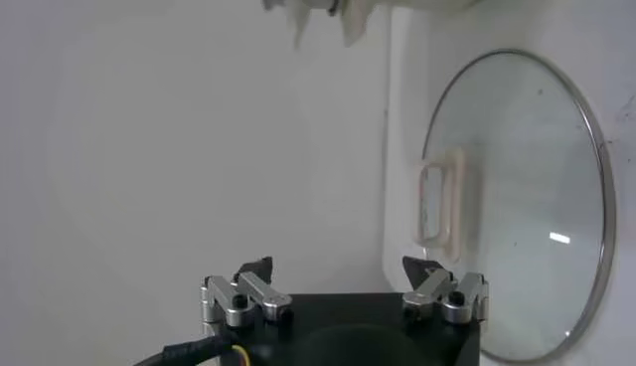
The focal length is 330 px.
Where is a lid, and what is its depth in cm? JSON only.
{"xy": [531, 209], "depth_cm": 26.4}
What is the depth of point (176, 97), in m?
0.612
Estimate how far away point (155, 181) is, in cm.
63.7
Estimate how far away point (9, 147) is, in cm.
59.9
